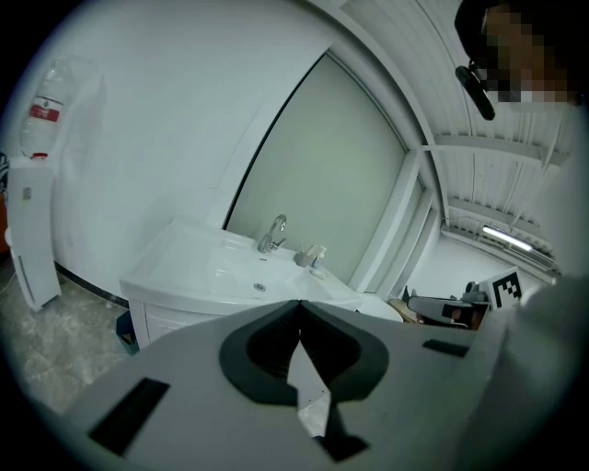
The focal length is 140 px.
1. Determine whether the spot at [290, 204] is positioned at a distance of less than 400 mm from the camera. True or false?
False
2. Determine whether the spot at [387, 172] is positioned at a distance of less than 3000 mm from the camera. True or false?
True
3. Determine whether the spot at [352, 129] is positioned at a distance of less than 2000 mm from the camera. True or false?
True
